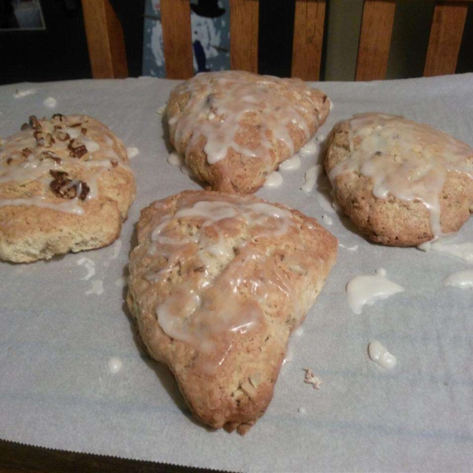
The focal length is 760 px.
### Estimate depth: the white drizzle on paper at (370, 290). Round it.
15 inches

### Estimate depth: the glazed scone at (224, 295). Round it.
13 inches

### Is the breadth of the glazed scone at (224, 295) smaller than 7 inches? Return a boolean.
True

